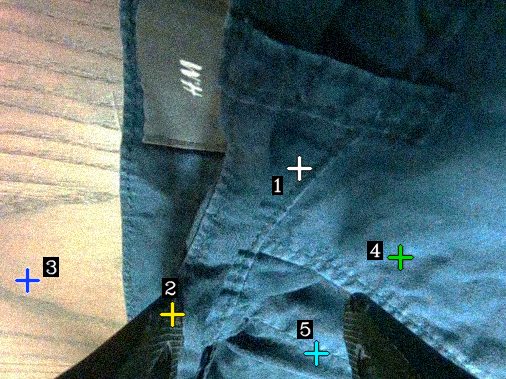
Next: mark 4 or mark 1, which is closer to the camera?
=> Mark 1
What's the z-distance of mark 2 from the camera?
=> 3.5 in
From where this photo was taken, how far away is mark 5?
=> 5.0 in
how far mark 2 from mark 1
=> 2.0 in
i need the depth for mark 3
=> 5.4 in
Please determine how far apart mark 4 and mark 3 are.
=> 5.5 in
